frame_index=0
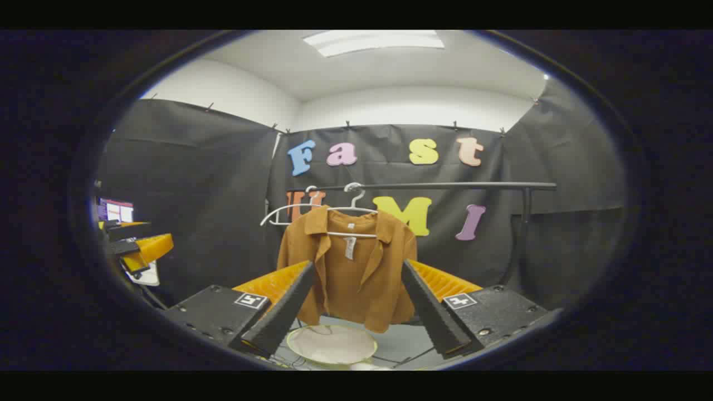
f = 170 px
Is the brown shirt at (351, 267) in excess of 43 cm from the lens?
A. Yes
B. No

A. Yes

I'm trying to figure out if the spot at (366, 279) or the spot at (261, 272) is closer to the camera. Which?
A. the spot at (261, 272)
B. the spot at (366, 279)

B. the spot at (366, 279)

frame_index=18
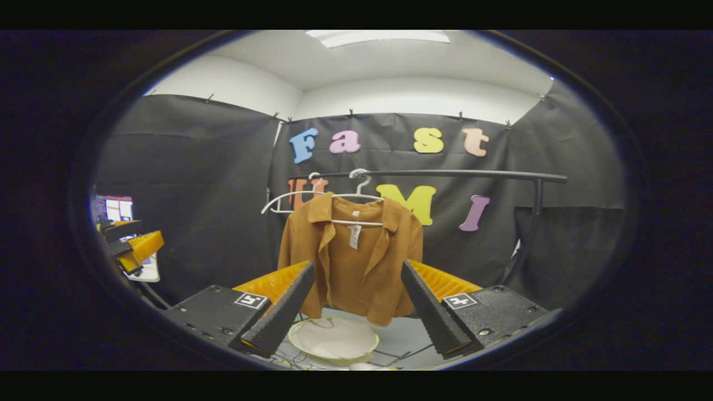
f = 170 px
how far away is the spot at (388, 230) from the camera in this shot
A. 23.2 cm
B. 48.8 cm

B. 48.8 cm

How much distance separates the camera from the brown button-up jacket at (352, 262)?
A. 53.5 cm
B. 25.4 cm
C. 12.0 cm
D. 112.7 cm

A. 53.5 cm

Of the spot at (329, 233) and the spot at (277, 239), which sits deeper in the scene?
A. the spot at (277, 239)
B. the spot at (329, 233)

A. the spot at (277, 239)

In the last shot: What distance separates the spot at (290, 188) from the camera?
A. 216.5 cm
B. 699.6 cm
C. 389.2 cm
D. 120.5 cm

D. 120.5 cm

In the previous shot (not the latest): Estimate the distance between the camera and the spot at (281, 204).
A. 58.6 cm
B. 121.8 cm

B. 121.8 cm

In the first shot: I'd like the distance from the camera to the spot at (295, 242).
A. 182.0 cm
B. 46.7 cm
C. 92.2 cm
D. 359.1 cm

B. 46.7 cm

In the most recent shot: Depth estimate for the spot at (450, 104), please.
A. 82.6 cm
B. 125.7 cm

A. 82.6 cm

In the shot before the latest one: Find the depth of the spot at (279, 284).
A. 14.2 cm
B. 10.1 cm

B. 10.1 cm

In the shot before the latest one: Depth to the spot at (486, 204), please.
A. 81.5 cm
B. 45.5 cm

A. 81.5 cm

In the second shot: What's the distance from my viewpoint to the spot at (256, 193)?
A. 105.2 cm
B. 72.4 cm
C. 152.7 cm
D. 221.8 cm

A. 105.2 cm

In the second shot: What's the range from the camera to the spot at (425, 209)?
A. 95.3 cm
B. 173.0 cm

A. 95.3 cm

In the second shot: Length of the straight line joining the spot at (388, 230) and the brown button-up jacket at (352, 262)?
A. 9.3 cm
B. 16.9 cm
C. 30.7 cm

B. 16.9 cm

